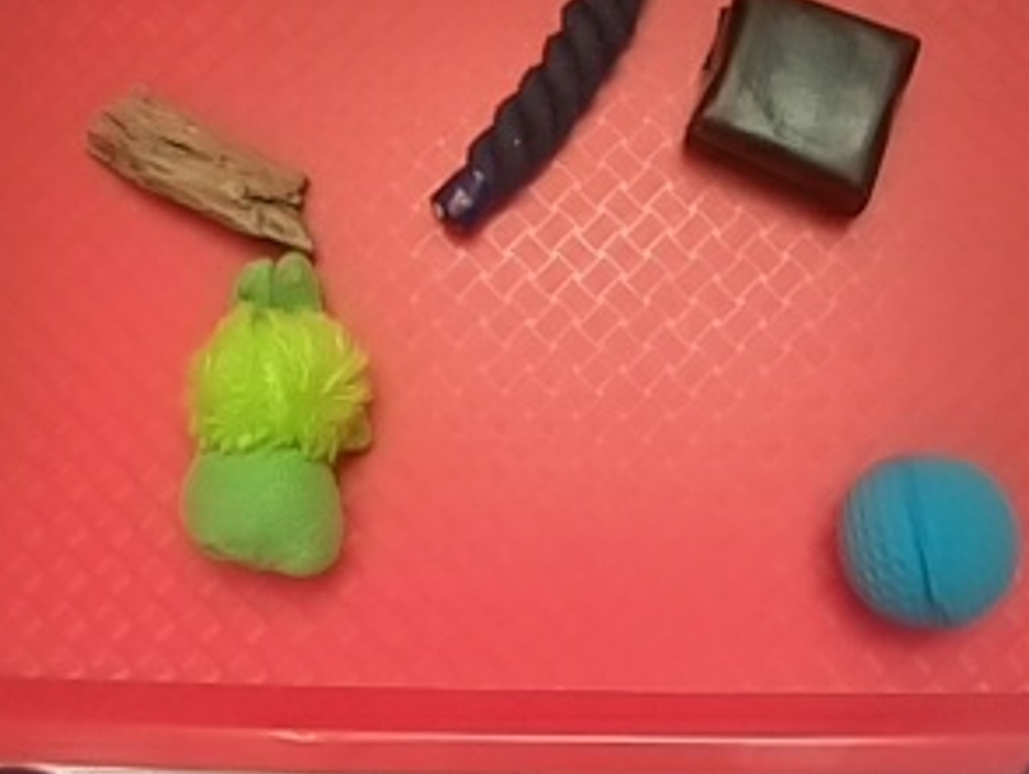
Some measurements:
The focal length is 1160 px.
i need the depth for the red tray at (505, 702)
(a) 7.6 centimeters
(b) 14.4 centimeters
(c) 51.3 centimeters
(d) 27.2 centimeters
(d) 27.2 centimeters
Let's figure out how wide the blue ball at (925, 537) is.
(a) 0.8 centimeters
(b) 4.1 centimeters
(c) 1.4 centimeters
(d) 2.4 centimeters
(b) 4.1 centimeters
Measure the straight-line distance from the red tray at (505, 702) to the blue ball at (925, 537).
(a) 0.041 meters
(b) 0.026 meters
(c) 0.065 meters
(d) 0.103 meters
(d) 0.103 meters
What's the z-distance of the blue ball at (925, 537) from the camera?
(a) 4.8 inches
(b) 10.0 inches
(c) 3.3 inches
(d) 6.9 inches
(b) 10.0 inches
